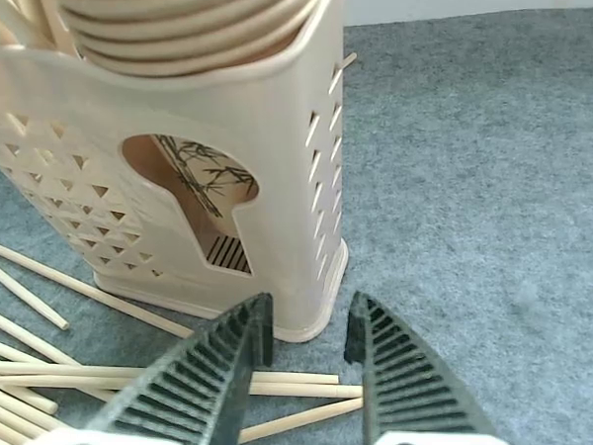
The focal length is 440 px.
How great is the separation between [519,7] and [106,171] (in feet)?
1.375

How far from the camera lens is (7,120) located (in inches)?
6.04

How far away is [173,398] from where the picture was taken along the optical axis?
87 millimetres

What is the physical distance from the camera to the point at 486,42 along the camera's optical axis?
1.281ft

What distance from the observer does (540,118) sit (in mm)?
322

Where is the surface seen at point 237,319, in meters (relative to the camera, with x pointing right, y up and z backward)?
(-0.015, -0.026, -0.117)

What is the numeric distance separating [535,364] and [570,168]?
0.144 meters

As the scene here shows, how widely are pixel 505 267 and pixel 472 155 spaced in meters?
0.091

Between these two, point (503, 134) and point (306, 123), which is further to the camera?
point (503, 134)

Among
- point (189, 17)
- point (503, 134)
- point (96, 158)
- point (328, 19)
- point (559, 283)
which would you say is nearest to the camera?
point (189, 17)

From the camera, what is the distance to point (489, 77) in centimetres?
35.8

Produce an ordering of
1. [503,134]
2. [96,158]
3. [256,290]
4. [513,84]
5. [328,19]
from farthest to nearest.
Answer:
[513,84] > [503,134] > [256,290] > [96,158] > [328,19]

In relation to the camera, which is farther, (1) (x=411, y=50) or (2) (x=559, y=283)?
(1) (x=411, y=50)

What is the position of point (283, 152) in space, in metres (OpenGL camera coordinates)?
(-0.004, 0.021, -0.134)

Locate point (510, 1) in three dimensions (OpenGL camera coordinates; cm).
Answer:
(19.9, 20.5, -41.2)

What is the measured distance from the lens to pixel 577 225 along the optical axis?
26.0 cm

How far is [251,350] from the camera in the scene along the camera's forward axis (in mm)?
114

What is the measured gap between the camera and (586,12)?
1.341ft

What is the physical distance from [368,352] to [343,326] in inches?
5.08

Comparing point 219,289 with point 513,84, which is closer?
point 219,289

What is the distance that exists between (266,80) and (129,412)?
8.0 cm

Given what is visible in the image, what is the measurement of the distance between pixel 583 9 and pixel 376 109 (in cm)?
24.5

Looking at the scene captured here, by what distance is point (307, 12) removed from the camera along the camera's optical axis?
119 mm
